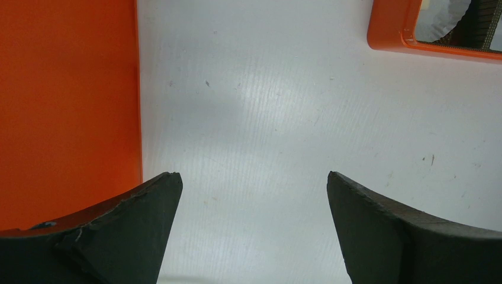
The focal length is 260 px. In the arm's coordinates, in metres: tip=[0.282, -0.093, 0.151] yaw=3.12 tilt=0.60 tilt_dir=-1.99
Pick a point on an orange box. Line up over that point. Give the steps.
Orange box: at (70, 133)
Where the gripper would land: (222, 123)
Error right in the image ≈ -0.141 m
Error up in the image ≈ -0.001 m
Image right, in the arm's axes = (cos(yaw), sin(yaw)) = (cos(3.12), sin(3.12)) = (-1.000, 0.022)
Image up, in the arm's axes = (-sin(yaw), cos(yaw)) = (-0.022, -1.000)
Move = error right × image right + error up × image up = -0.141 × (-1.000, 0.022) + (-0.001) × (-0.022, -1.000) = (0.141, -0.002) m
Target = tip + move = (0.282, -0.093) + (0.141, -0.002) = (0.423, -0.095) m
Length of the move = √(0.141² + (-0.002)²) = 0.141 m
Lined up already (within 0.02 m)? 0.141 ≥ 0.02, so no
